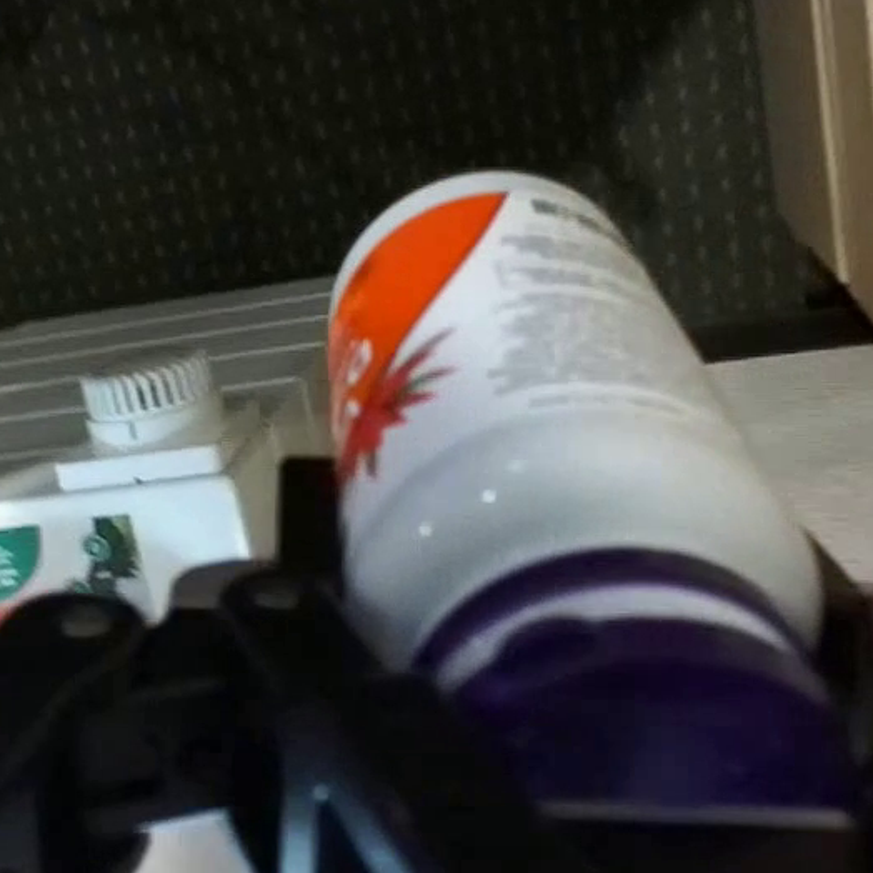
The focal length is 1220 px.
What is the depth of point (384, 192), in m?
1.105
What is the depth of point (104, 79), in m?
1.130
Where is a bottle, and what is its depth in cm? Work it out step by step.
Position in the image: (577, 548)
Endpoints: (344, 537), (760, 475)
Size in the image = sqrt((760 - 344)^2 + (537 - 475)^2) = 421 px
Physical size ≈ 4.5 cm
Distance from the camera = focal length * physical size / size in the image = 1220 * 4.5 / 421 = 13.0 cm
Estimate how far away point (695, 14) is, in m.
0.994
